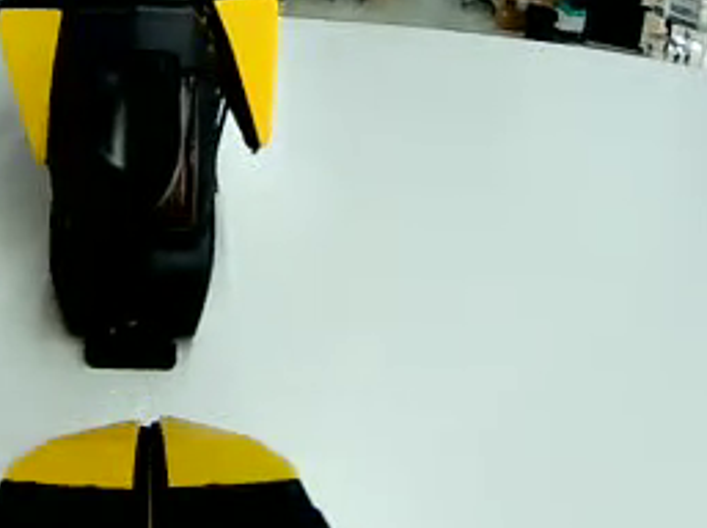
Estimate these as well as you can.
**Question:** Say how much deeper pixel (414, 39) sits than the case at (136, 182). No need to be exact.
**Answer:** 38 cm

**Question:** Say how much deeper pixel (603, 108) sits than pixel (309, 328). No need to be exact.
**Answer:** 25 cm

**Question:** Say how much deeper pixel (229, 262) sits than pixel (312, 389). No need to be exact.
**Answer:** 4 cm

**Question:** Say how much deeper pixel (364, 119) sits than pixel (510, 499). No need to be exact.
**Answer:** 19 cm

